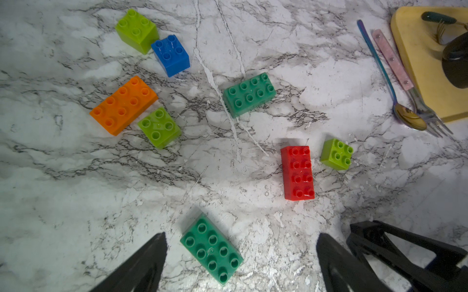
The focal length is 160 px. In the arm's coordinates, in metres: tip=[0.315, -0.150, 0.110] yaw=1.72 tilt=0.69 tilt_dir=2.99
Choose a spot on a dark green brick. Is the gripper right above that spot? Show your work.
Dark green brick: at (211, 248)
Where the gripper would land: (218, 211)
Error right in the image ≈ -0.009 m
Error up in the image ≈ -0.031 m
Image right, in the arm's axes = (cos(yaw), sin(yaw)) = (cos(1.72), sin(1.72)) = (-0.149, 0.989)
Image up, in the arm's axes = (-sin(yaw), cos(yaw)) = (-0.989, -0.149)
Move = error right · image right + error up · image up = -0.009 · (-0.149, 0.989) + (-0.031) · (-0.989, -0.149) = (0.032, -0.004) m
Goal = tip + move = (0.315, -0.150) + (0.032, -0.004) = (0.347, -0.154) m
Distance to move = √(0.032² + (-0.004)²) = 0.032 m
Lined up (within 0.02 m)? 0.032 ≥ 0.02, so no
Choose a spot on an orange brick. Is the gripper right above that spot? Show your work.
Orange brick: at (123, 104)
Where the gripper would land: (218, 211)
Error right in the image ≈ -0.108 m
Error up in the image ≈ 0.111 m
Image right, in the arm's axes = (cos(yaw), sin(yaw)) = (cos(1.72), sin(1.72)) = (-0.149, 0.989)
Image up, in the arm's axes = (-sin(yaw), cos(yaw)) = (-0.989, -0.149)
Move = error right · image right + error up · image up = -0.108 · (-0.149, 0.989) + 0.111 · (-0.989, -0.149) = (-0.094, -0.123) m
Goal = tip + move = (0.315, -0.150) + (-0.094, -0.123) = (0.221, -0.273) m
Distance to move = √((-0.094)² + (-0.123)²) = 0.155 m
Lined up (within 0.02 m)? 0.155 ≥ 0.02, so no
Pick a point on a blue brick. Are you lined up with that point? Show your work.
Blue brick: at (170, 56)
Where the gripper would land: (218, 211)
Error right in the image ≈ -0.060 m
Error up in the image ≈ 0.164 m
Image right, in the arm's axes = (cos(yaw), sin(yaw)) = (cos(1.72), sin(1.72)) = (-0.149, 0.989)
Image up, in the arm's axes = (-sin(yaw), cos(yaw)) = (-0.989, -0.149)
Move = error right · image right + error up · image up = -0.060 · (-0.149, 0.989) + 0.164 · (-0.989, -0.149) = (-0.153, -0.084) m
Goal = tip + move = (0.315, -0.150) + (-0.153, -0.084) = (0.162, -0.234) m
Distance to move = √((-0.153)² + (-0.084)²) = 0.175 m
Lined up (within 0.02 m)? 0.175 ≥ 0.02, so no
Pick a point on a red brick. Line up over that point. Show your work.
Red brick: at (297, 173)
Where the gripper would land: (218, 211)
Error right in the image ≈ 0.092 m
Error up in the image ≈ 0.042 m
Image right, in the arm's axes = (cos(yaw), sin(yaw)) = (cos(1.72), sin(1.72)) = (-0.149, 0.989)
Image up, in the arm's axes = (-sin(yaw), cos(yaw)) = (-0.989, -0.149)
Move = error right · image right + error up · image up = 0.092 · (-0.149, 0.989) + 0.042 · (-0.989, -0.149) = (-0.055, 0.085) m
Goal = tip + move = (0.315, -0.150) + (-0.055, 0.085) = (0.260, -0.065) m
Distance to move = √((-0.055)² + 0.085²) = 0.101 m
Lined up before the move (within 0.02 m)? 0.101 ≥ 0.02, so no
